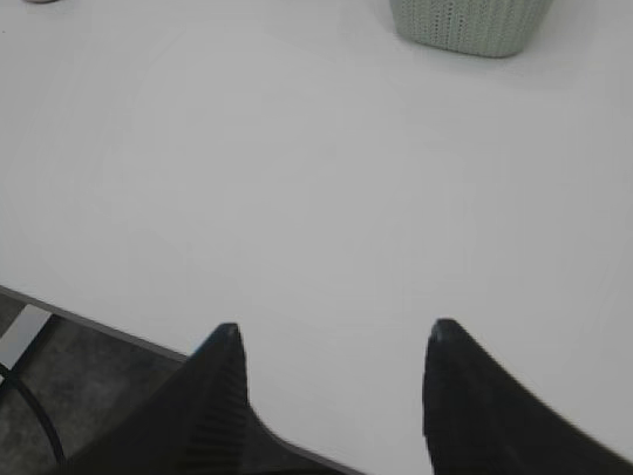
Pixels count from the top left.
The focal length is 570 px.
[INFO] estimated 3D distance, the surface at x=396, y=204 to the surface at x=120, y=379 (inches): 37.0
[INFO] distance from camera to the surface at x=16, y=160 (inches): 18.2
[INFO] nearer to lens (the surface at x=414, y=68 / the surface at x=120, y=379): surface at x=414, y=68
[INFO] lens-to-surface at x=314, y=298 distance (inches): 14.9
[INFO] the surface at x=396, y=204 depth (inches): 16.5
